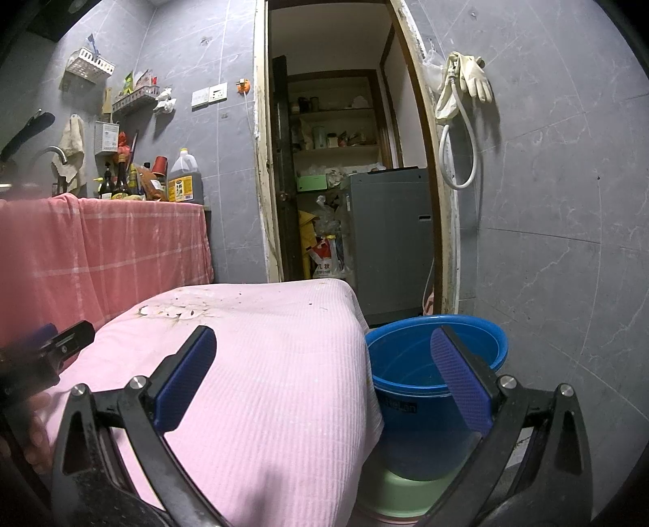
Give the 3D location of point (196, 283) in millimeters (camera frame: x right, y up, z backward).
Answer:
(-413, -87, -759)

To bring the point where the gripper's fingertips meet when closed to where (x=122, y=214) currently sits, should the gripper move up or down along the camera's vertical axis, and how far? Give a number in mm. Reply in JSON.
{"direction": "up", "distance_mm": 136}

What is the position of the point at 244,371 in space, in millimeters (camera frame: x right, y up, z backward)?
(-74, -113, -220)

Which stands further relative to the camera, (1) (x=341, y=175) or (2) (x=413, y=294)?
(1) (x=341, y=175)

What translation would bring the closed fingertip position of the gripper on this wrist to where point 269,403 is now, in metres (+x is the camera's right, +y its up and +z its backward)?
(-0.044, -0.088, -0.055)

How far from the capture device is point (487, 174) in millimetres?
732

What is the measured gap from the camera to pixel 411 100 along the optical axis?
1367mm

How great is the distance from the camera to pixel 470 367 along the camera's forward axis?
7.3cm

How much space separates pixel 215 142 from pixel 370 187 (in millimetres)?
784

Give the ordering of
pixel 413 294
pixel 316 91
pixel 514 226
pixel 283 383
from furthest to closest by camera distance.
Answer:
pixel 316 91, pixel 413 294, pixel 514 226, pixel 283 383

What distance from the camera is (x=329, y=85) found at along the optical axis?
201.0 cm

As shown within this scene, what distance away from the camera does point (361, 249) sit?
1283 mm

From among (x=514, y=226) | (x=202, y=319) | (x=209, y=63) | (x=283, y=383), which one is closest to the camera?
(x=283, y=383)

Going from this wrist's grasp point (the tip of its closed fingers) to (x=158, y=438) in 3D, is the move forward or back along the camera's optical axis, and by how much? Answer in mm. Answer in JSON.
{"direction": "back", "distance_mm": 88}

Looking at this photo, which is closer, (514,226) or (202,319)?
(202,319)

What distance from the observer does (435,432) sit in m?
0.285

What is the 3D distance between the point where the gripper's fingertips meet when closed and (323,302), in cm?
26.0

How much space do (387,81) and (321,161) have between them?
98.9 cm

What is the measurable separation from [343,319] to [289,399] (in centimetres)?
15.0

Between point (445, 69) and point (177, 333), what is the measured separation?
111.4 cm

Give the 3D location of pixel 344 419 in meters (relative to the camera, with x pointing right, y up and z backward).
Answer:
(0.021, -0.141, -0.183)

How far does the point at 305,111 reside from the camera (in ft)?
6.698

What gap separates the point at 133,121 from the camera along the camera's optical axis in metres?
0.858

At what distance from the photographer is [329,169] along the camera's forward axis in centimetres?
212.4

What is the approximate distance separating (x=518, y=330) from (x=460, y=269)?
361 mm

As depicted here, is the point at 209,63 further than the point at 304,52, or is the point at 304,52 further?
the point at 304,52

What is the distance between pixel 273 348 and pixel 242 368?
0.047m
